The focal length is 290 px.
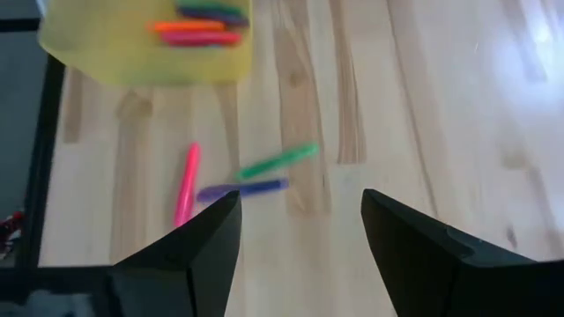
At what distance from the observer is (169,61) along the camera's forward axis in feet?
0.875

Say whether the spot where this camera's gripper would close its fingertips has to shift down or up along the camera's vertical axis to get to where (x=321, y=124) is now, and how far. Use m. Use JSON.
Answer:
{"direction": "up", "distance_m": 0.053}

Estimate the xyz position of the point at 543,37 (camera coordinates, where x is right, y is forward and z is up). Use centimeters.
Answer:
(31.2, 33.7, 14.1)

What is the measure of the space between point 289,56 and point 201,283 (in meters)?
0.298

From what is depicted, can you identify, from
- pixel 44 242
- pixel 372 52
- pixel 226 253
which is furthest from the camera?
pixel 372 52

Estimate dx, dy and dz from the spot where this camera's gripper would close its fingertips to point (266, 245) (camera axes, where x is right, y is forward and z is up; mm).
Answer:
(-23, 160, -64)

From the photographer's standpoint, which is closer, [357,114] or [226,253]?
[226,253]

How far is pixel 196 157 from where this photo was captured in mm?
288

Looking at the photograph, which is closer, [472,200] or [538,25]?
[472,200]

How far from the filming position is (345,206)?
0.281 m

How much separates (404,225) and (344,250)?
0.204 m

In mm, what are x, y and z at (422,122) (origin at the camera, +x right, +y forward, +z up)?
(152, 306, 37)

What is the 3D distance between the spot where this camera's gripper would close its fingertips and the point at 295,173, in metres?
0.179

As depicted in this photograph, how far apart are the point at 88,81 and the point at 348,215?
12.22 inches

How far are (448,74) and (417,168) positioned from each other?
12.1 centimetres

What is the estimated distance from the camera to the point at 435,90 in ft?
1.037

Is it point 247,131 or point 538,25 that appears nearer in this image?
point 247,131

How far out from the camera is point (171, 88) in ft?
1.018

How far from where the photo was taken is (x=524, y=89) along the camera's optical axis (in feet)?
1.045

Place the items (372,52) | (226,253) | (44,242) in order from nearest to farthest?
(226,253) < (44,242) < (372,52)

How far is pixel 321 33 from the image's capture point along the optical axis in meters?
0.333

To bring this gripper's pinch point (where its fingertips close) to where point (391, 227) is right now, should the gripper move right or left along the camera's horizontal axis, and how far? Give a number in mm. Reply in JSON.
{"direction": "right", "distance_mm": 23}

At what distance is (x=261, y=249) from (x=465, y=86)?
0.284 m

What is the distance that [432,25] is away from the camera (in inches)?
13.35

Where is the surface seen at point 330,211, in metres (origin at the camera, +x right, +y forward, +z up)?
(0.049, 0.279, -0.053)

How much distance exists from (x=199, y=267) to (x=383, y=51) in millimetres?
332

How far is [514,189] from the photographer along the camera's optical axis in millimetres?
288
